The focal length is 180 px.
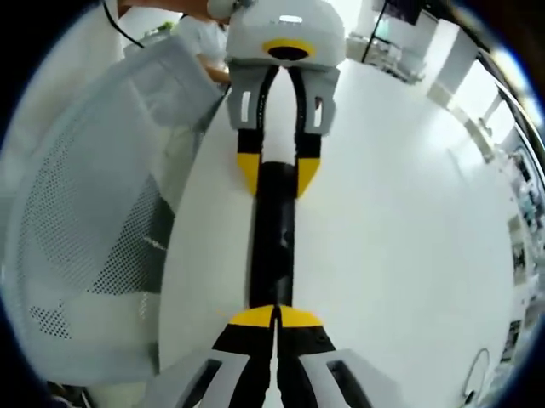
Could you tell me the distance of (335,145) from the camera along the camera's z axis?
0.231m

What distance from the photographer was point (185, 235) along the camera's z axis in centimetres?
16.7

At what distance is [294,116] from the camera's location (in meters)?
0.248

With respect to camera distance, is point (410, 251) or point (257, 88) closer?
point (257, 88)

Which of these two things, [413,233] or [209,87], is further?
[209,87]

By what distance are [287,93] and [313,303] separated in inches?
13.34

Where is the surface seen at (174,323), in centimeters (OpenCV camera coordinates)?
(-9.6, 10.3, 13.3)

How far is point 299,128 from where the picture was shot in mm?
146

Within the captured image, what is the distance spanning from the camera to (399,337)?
13.9 cm

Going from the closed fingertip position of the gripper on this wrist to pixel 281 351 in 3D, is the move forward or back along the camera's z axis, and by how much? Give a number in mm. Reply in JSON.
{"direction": "back", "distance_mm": 69}

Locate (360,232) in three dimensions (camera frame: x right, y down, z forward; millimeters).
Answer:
(97, 17, 185)

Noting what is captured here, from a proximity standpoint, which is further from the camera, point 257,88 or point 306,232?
point 306,232

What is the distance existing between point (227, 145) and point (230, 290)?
6.78 inches

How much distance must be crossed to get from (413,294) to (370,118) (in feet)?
1.029

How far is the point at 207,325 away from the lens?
0.449 feet

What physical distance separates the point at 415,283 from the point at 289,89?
0.383 metres

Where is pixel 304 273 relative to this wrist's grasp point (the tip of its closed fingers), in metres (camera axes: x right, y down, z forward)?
(0.018, -0.002, 0.037)

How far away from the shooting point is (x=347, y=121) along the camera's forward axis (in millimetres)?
259

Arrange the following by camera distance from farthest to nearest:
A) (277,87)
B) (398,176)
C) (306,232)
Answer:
(277,87) → (398,176) → (306,232)

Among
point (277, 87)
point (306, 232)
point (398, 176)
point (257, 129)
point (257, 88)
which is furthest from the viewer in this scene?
point (277, 87)

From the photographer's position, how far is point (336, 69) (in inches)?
4.13

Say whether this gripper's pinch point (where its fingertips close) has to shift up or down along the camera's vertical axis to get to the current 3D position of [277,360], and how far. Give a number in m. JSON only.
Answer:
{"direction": "down", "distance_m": 0.077}

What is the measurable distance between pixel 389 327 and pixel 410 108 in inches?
22.49

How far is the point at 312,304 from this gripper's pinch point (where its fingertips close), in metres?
0.045

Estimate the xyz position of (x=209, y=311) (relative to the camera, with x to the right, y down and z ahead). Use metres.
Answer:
(-0.059, 0.087, 0.143)

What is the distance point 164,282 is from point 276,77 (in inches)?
16.37

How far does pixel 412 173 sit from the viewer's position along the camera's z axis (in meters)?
0.232
